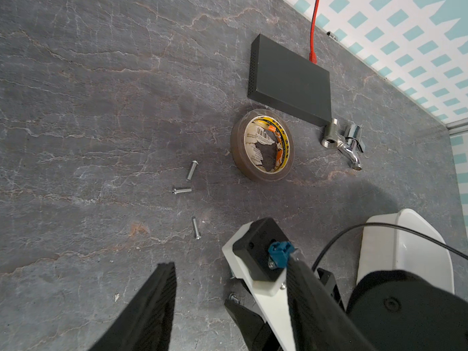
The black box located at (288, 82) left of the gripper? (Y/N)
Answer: N
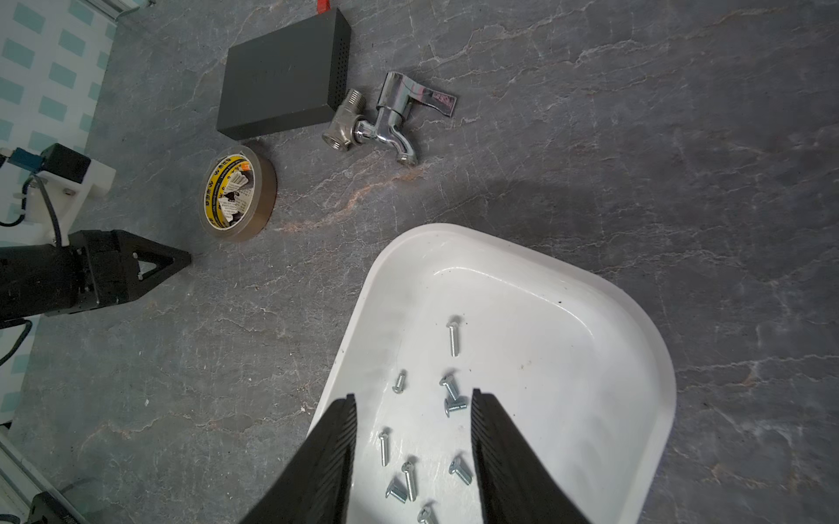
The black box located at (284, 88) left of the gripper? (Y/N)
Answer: Y
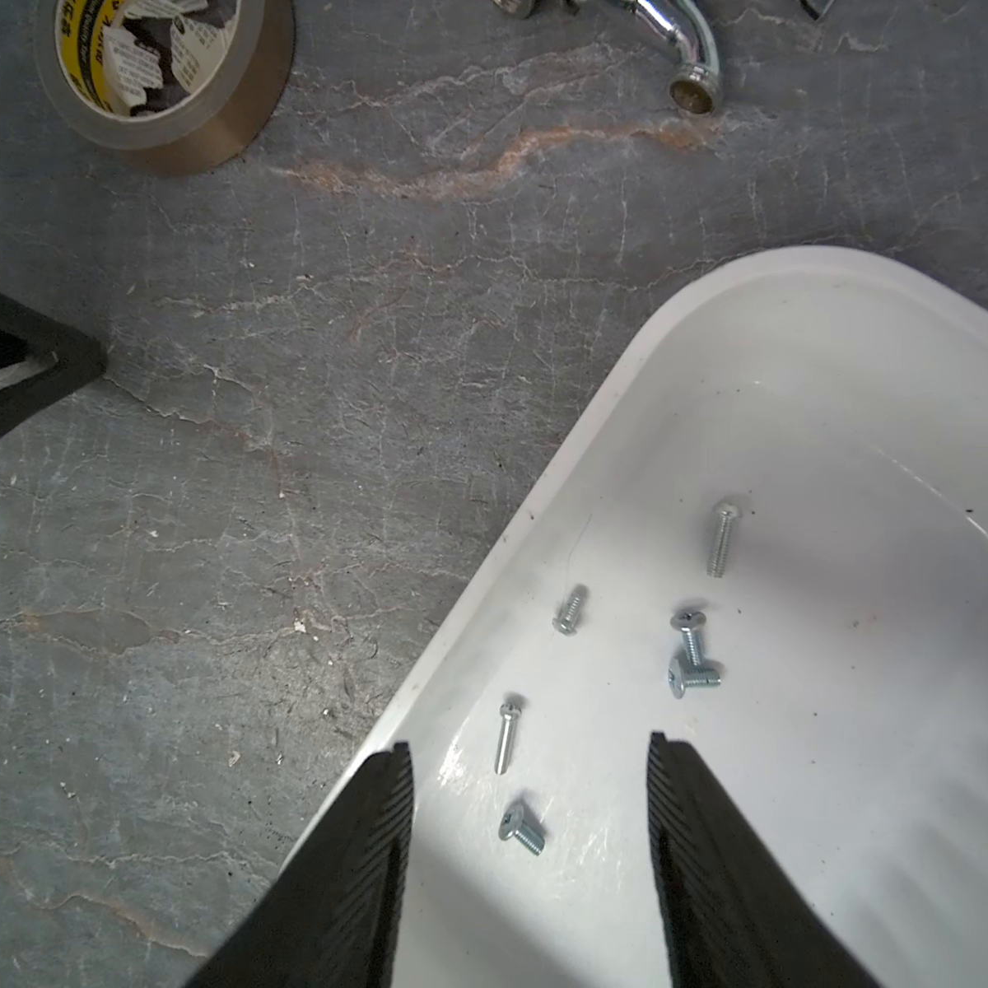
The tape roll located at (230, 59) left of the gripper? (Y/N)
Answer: Y
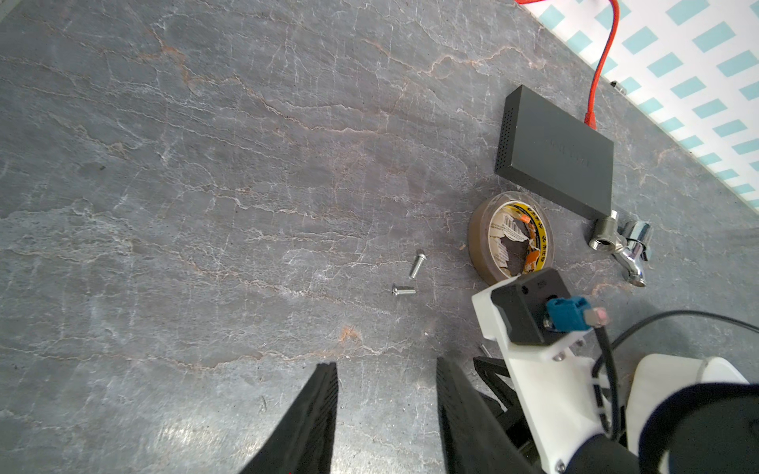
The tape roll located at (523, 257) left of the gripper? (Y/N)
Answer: N
